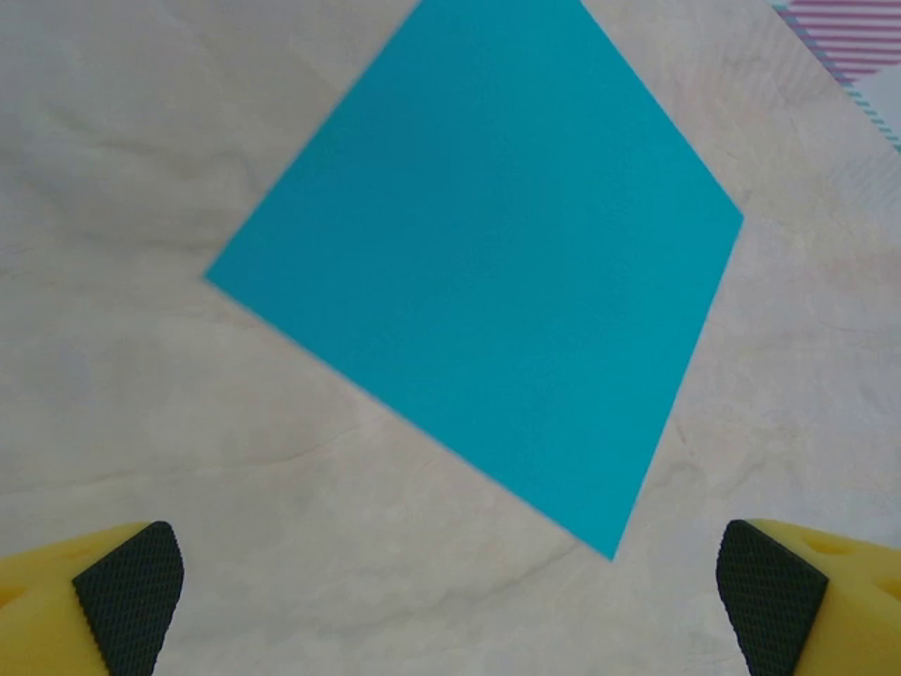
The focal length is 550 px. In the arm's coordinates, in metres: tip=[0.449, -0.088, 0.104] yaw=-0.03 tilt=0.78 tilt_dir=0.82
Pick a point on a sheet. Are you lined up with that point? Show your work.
Sheet: pixel (486, 252)
Spot straight below the gripper: (293, 485)
Error right in the image ≈ 0.068 m
Error up in the image ≈ 0.077 m
Image right, in the arm's axes = (cos(yaw), sin(yaw)) = (cos(-0.03), sin(-0.03)) = (1.000, -0.030)
Image up, in the arm's axes = (-sin(yaw), cos(yaw)) = (0.030, 1.000)
Move = error right · image right + error up · image up = 0.068 · (1.000, -0.030) + 0.077 · (0.030, 1.000) = (0.070, 0.075) m
Target = tip + move = (0.449, -0.088) + (0.070, 0.075) = (0.519, -0.013) m
Distance to move = √(0.070² + 0.075²) = 0.103 m
Lined up (within 0.02 m)? 0.103 ≥ 0.02, so no
